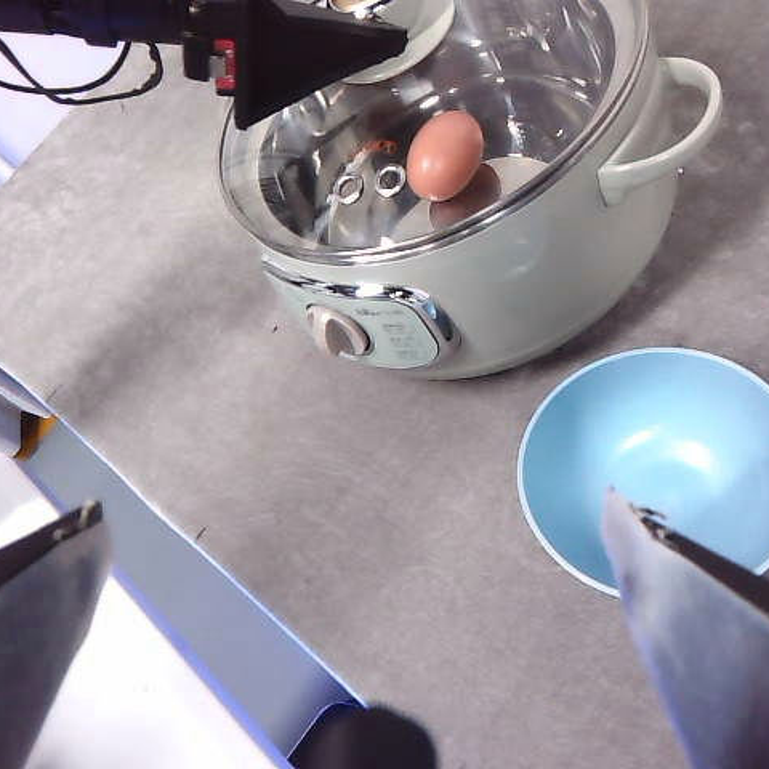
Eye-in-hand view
Q: Which is the closer of the bowl near (680, 428) and the lid to the gripper's fingertips?
A. the lid
B. the bowl
A: B. the bowl
Q: in this photo, which way does the bowl near (680, 428) have to slide to end up at the brown egg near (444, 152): right or left?
A. right
B. left
A: B. left
Q: What vertical direction in the picture is the bowl near (680, 428) from the brown egg, up or down?
A. down
B. up
A: A. down
